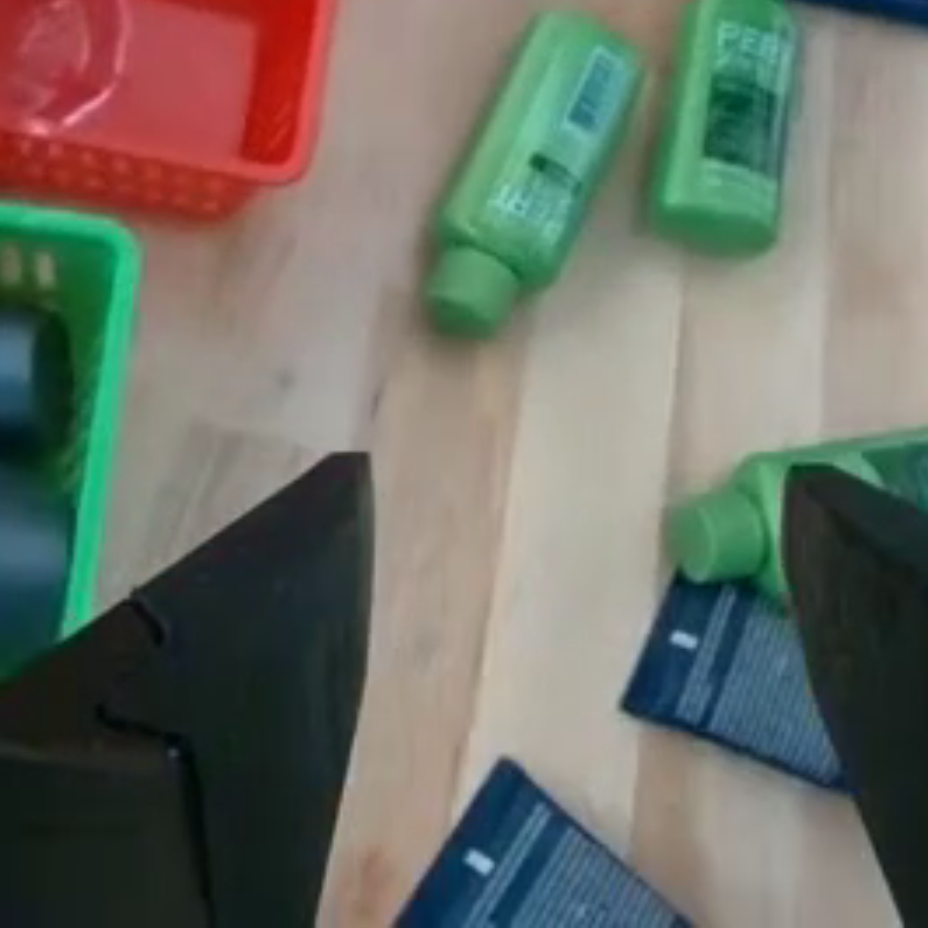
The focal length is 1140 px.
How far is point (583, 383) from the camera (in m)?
0.313
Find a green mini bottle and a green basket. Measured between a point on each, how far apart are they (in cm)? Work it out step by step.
Green mini bottle: at (513, 211), depth ≈ 29.5 cm
Green basket: at (43, 257), depth ≈ 23.4 cm
Difference across the image ≈ 10.0 cm
Depth difference = 29.5 - 23.4 = 6.1 cm
Straight-line distance = √(difference across the image² + depth difference²) = √(10.0² + 6.1²) = 11.7 cm
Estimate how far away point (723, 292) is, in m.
0.335
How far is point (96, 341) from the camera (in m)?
0.241
